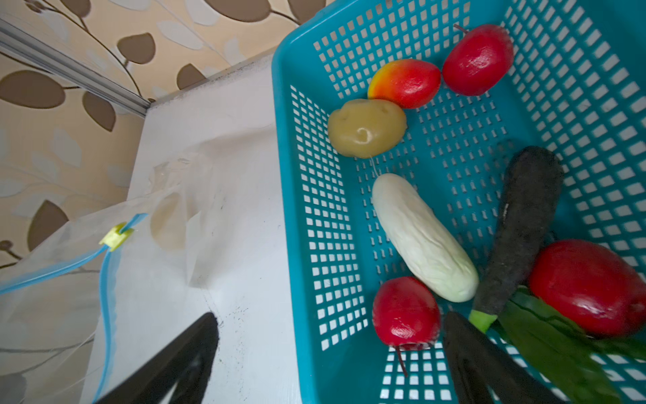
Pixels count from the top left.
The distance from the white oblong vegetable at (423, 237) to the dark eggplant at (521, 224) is 7.5 cm.
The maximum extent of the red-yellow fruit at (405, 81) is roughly 7.3 cm.
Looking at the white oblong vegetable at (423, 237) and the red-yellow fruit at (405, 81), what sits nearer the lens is the white oblong vegetable.
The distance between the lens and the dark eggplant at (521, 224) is 18.4 cm.
